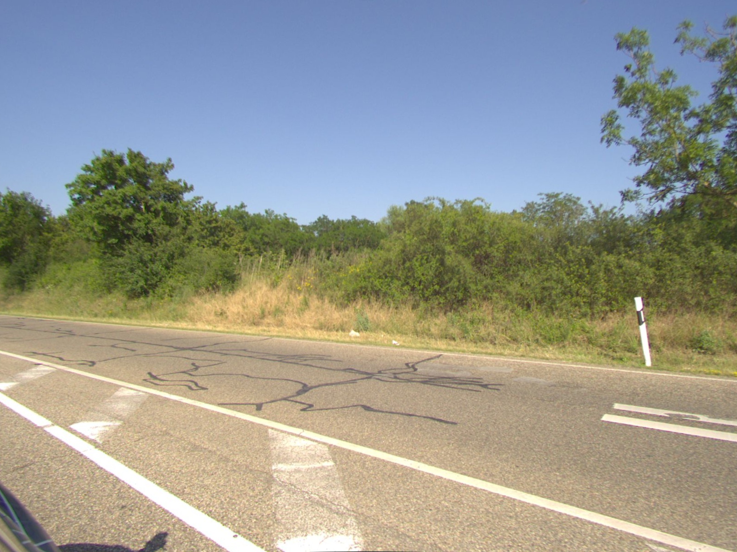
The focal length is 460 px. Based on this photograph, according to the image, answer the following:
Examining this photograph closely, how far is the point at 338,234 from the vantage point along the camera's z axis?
2003 inches

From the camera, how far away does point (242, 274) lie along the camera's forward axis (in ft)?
72.4

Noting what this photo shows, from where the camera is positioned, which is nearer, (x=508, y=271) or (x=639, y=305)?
(x=639, y=305)

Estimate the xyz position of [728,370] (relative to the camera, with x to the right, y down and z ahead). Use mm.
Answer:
(5768, 1469, 7338)

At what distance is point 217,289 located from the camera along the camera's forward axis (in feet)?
67.8

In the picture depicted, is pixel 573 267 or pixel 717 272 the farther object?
pixel 573 267

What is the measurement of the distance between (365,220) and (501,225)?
4216 cm

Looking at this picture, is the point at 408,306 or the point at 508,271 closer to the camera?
the point at 508,271

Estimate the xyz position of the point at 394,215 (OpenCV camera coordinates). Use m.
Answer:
(4.32, -9.94, 77.05)

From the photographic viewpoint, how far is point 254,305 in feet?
58.1

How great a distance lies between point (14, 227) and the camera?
36.1 m

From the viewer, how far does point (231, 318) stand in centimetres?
1711

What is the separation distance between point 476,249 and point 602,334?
4898 millimetres

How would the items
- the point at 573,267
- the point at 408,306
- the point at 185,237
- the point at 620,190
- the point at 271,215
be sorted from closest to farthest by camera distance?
the point at 620,190 → the point at 573,267 → the point at 408,306 → the point at 185,237 → the point at 271,215

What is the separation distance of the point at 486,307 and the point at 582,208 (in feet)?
108

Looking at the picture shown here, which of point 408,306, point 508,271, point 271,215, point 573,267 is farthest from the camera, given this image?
point 271,215

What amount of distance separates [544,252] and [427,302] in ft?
12.0

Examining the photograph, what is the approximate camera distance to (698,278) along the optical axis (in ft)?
34.2

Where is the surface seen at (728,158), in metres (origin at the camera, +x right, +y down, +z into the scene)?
(8.62, -2.75, 10.95)

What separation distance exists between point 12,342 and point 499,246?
13444 mm

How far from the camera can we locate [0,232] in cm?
3281

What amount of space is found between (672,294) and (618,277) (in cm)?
118

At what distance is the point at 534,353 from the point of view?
9.38m
